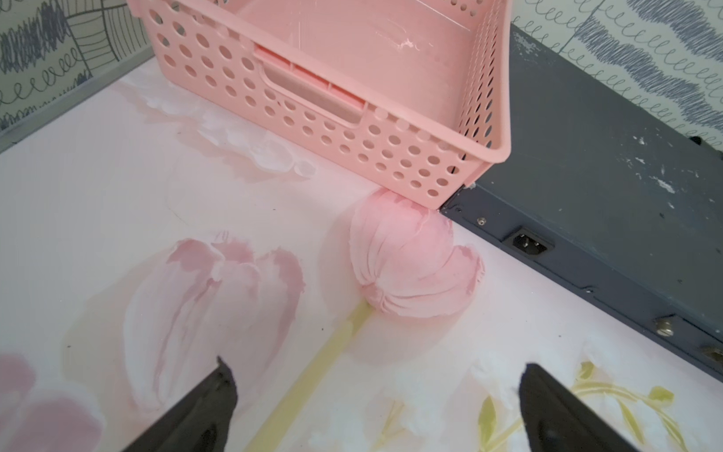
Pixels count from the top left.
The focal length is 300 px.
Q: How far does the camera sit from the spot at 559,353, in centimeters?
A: 22.6cm
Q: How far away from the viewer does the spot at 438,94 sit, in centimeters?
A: 32.2cm
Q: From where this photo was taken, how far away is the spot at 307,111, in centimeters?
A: 20.6cm
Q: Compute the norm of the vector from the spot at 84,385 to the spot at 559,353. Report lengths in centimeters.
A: 29.5cm
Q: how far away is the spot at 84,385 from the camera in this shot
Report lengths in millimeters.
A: 151mm
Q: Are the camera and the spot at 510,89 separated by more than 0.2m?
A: yes
